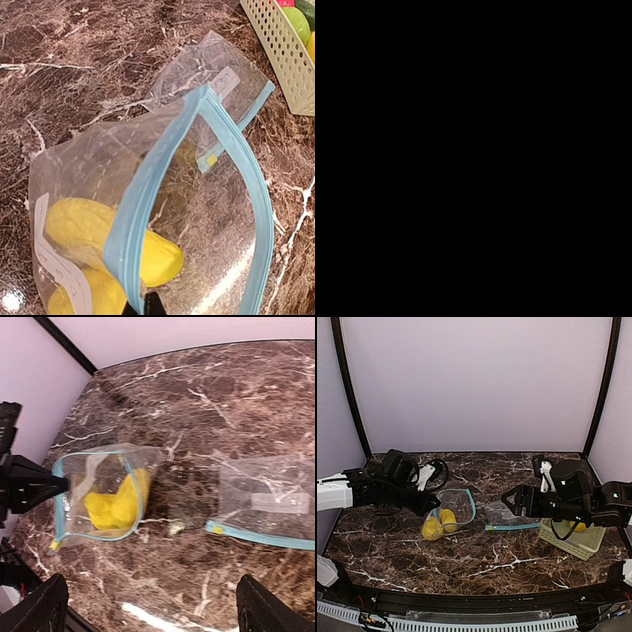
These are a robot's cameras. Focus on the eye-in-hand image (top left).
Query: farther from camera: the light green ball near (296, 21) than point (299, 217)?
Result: yes
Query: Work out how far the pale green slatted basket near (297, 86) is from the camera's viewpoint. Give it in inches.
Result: 13.0
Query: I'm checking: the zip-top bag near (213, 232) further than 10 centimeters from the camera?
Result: yes
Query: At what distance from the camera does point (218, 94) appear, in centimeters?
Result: 33.2
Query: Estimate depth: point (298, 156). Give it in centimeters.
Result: 33.3
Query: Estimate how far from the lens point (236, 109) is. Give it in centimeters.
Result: 33.3
